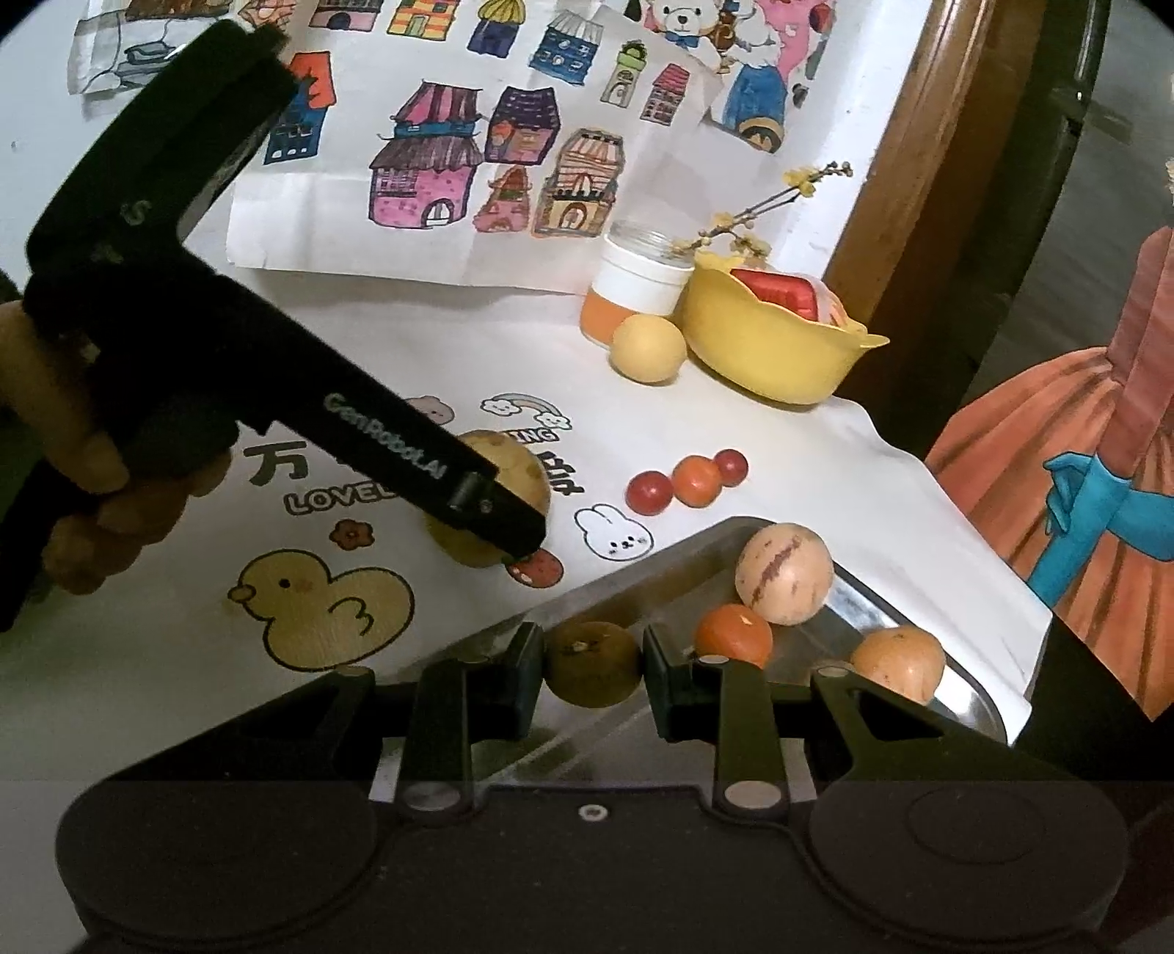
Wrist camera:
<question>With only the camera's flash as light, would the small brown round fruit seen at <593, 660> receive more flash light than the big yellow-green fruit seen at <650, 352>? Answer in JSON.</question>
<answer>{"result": "yes"}</answer>
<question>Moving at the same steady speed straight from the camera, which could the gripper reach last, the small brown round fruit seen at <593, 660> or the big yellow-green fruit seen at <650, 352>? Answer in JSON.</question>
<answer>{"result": "the big yellow-green fruit"}</answer>
